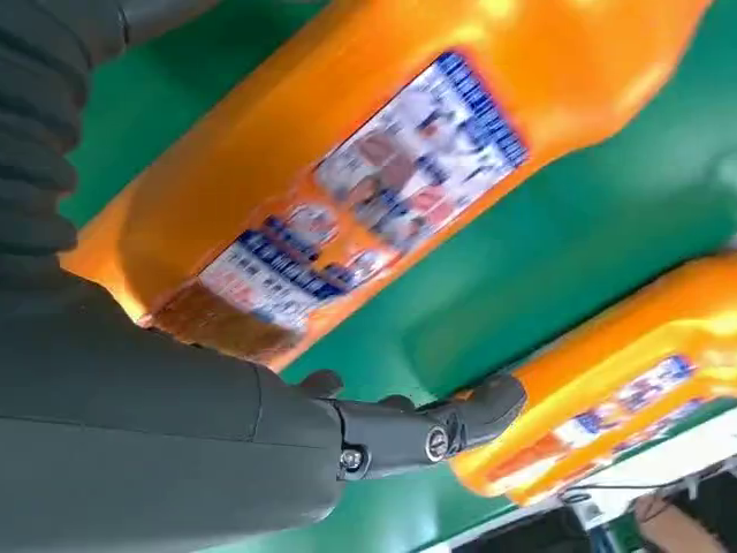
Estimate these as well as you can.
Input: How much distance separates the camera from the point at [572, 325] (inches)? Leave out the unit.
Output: 14.1
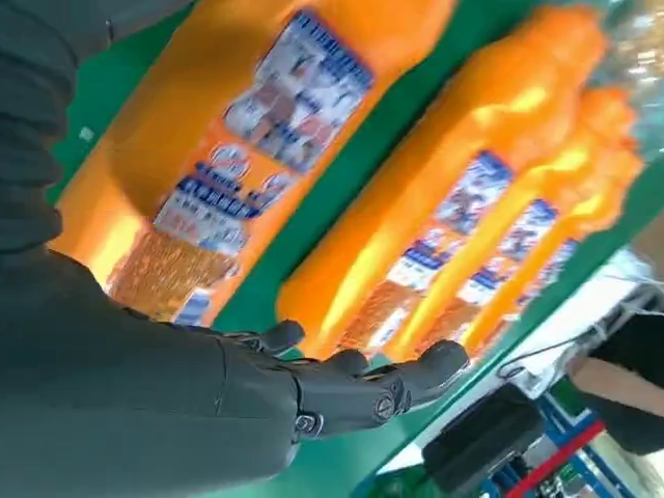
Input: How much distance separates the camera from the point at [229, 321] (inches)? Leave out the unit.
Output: 13.2
